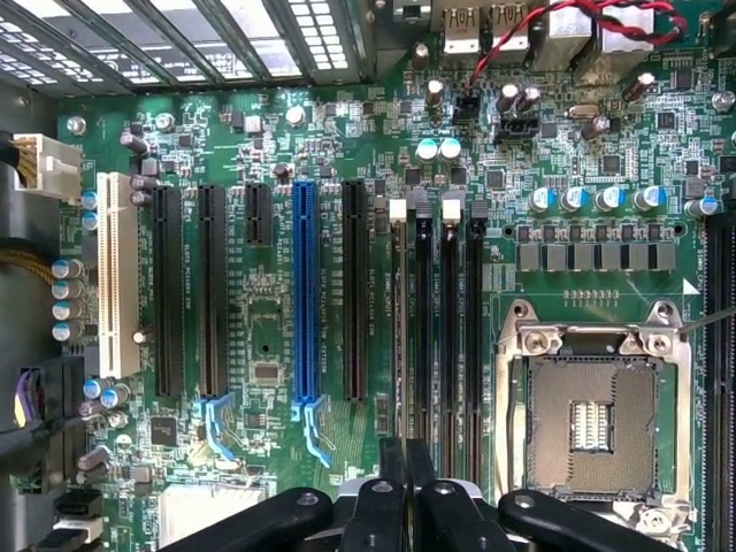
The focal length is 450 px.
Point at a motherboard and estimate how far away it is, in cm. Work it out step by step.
Location: (305, 275)
Opposite edges: (54, 292), (722, 291)
Apparent size = sqrt((722 - 54)^2 + (292 - 291)^2) = 668 px
Real size: about 27.5 cm
Distance = focal length * real size / apparent size = 450 * 27.5 / 668 = 18.5 cm
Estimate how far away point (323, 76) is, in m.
0.19
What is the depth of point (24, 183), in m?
0.18
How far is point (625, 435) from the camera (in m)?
0.18
